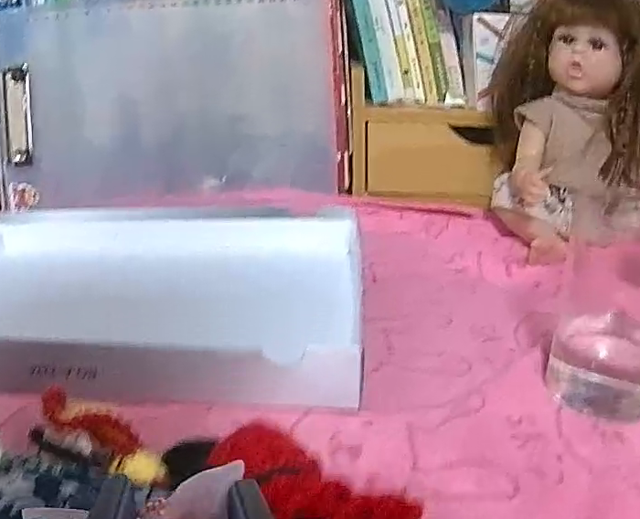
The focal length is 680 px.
The camera sees the spot at column 389, row 490 at a depth of twenty-seven centimetres.
The camera sees the spot at column 397, row 209 at a depth of sixty-two centimetres.
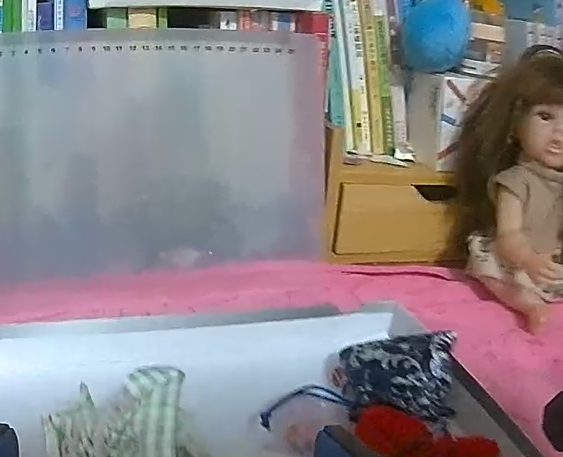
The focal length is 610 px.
The camera sees the spot at column 158, row 67 at a depth of forty-six centimetres.
The camera sees the spot at column 345, row 402 at a depth of thirty-four centimetres.
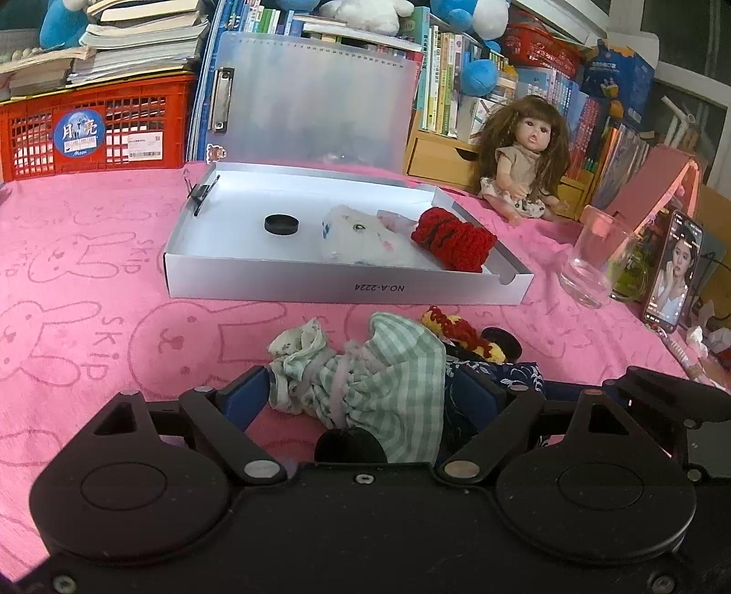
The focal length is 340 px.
The camera sees the spot at column 606, row 220 at a depth of thirty-six centimetres.
The camera sees the spot at column 112, row 425 at a depth of seven centimetres.
